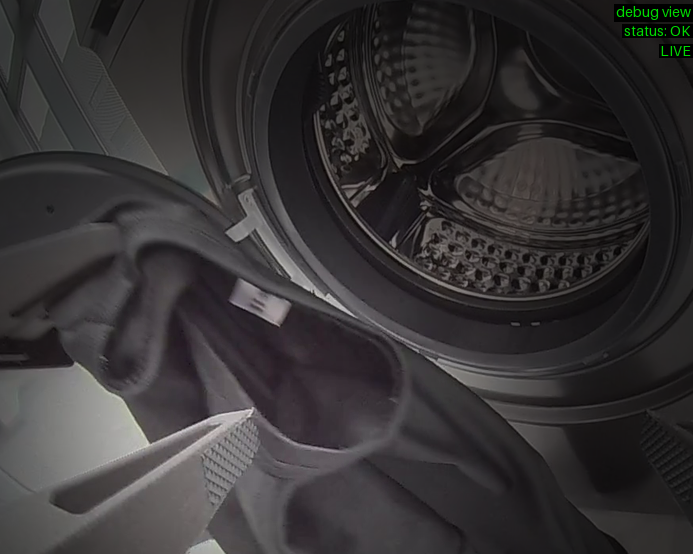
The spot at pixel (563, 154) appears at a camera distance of 45.8 centimetres.
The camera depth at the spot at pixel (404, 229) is 58.0 centimetres.
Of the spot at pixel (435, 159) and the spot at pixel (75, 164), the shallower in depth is the spot at pixel (75, 164).
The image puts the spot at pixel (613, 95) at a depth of 14.9 centimetres.
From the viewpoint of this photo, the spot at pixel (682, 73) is 12.7 centimetres away.
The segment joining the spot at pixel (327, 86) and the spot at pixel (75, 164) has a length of 23.4 centimetres.
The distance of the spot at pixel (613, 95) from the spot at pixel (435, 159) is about 45.3 centimetres.
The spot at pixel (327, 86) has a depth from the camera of 32.6 centimetres.
